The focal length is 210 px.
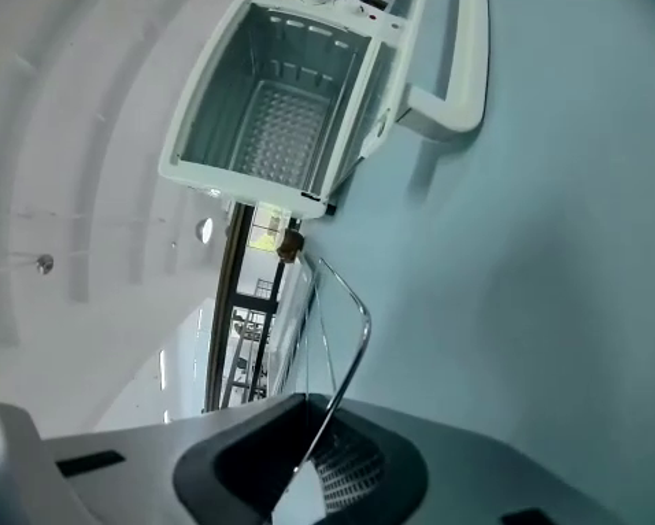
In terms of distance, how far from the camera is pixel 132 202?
269.6 cm

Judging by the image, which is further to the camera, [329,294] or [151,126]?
[151,126]

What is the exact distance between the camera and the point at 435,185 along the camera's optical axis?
0.128 metres

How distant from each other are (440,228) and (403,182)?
0.221 ft

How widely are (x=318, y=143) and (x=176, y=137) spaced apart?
0.216m

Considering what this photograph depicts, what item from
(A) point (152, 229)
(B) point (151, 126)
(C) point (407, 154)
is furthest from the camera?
(A) point (152, 229)

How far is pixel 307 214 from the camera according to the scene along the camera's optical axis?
319 millimetres

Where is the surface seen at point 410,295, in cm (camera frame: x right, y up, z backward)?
(5.1, -1.9, -12.4)

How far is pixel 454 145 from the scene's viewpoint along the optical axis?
11.4cm

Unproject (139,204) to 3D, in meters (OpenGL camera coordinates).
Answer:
(-3.314, 1.158, -2.855)

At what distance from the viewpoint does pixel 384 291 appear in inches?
5.94

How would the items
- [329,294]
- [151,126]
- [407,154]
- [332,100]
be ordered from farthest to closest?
[151,126]
[332,100]
[329,294]
[407,154]

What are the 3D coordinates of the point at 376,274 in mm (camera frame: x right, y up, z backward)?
(40, -10, -169)

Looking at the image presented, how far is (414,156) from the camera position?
15.7cm

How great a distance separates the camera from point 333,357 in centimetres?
19.8

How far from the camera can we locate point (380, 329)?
0.141 meters

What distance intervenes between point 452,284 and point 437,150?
0.095 metres

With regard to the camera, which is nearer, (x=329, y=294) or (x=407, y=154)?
(x=407, y=154)

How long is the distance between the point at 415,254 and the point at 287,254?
43.5 cm

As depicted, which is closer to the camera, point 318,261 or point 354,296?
point 354,296

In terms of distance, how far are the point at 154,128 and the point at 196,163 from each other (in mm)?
4378

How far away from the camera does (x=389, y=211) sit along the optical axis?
0.176 meters

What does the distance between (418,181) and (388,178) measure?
52mm
